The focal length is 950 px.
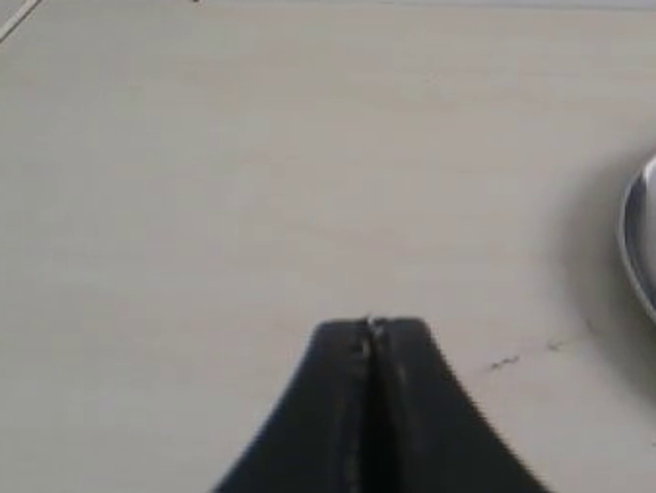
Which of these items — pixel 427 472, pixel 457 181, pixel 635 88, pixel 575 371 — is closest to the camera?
pixel 427 472

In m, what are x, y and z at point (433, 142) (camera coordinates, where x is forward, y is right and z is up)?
(0.559, 0.063, 0.061)

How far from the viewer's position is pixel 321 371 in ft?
0.332

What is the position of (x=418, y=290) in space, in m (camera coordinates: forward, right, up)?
(0.462, 0.043, -0.021)

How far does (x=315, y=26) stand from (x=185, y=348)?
1.062 ft

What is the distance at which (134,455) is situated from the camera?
15.71 inches

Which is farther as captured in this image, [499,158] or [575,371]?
[499,158]

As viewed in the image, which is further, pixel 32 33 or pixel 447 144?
pixel 32 33

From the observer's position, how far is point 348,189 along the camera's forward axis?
529mm

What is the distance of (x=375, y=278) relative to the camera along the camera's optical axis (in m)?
0.470

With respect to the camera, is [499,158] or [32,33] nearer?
[499,158]

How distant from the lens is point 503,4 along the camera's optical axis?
694mm

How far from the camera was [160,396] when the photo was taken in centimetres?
42.2

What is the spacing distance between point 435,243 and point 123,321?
0.157 m

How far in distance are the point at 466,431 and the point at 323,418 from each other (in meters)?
0.013

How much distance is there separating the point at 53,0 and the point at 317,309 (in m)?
0.421

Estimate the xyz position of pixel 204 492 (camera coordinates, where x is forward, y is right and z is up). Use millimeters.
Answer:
(384, -47, -93)

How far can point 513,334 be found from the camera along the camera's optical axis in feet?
1.429

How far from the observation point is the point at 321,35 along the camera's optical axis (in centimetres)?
67.5

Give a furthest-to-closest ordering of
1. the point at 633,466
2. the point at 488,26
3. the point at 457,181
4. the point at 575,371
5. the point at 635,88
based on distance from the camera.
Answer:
1. the point at 488,26
2. the point at 635,88
3. the point at 457,181
4. the point at 575,371
5. the point at 633,466

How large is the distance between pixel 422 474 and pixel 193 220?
0.442 m

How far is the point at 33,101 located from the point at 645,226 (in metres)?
0.390

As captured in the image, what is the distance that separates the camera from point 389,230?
50.0 centimetres
